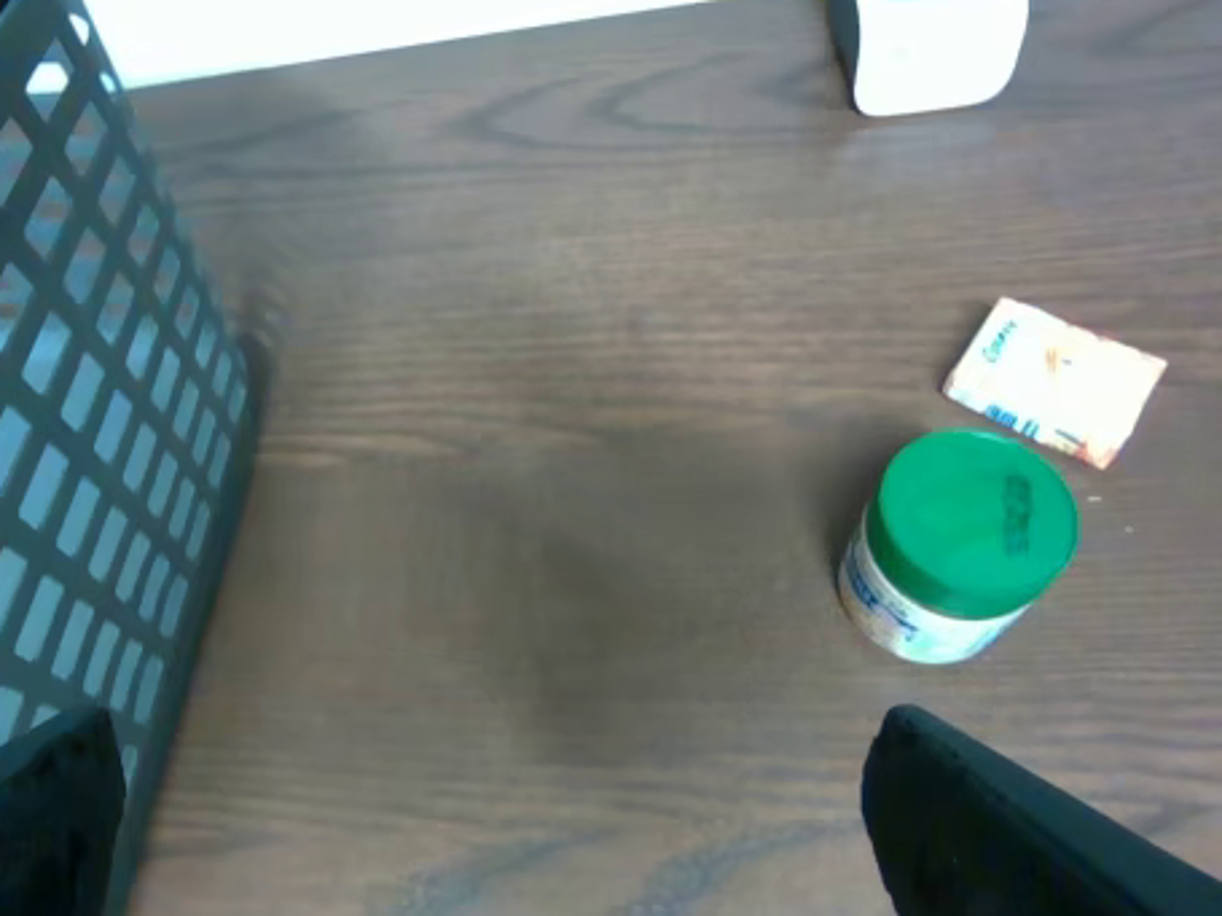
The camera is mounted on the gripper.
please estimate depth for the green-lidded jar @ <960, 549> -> 297 millimetres
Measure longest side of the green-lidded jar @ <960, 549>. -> 96 millimetres
